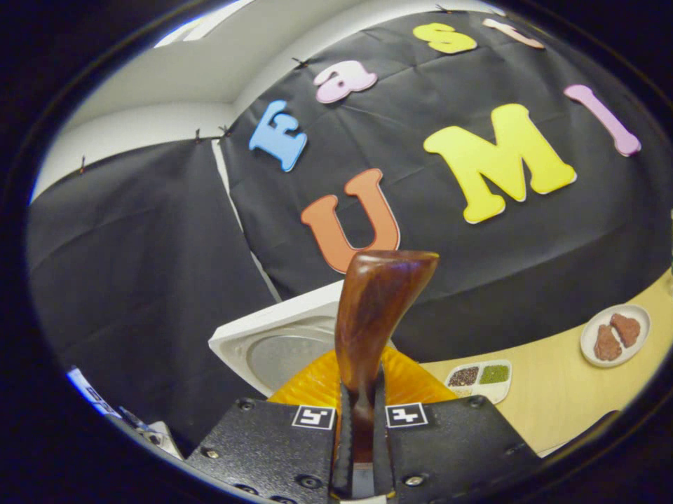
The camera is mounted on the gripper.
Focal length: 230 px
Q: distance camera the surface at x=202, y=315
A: Estimated at 77.3 cm.
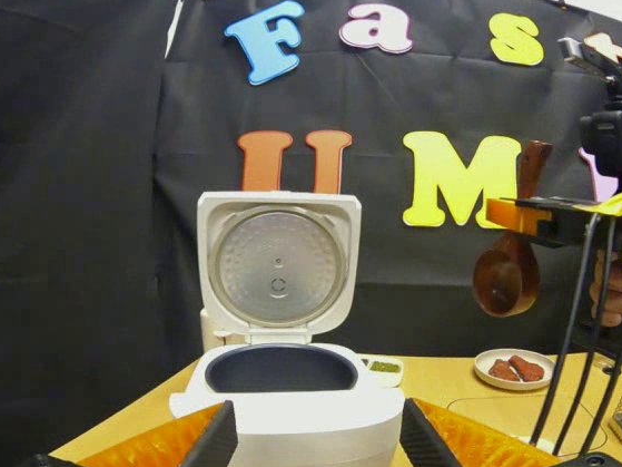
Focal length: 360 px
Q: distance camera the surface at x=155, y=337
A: Estimated at 92.1 cm.
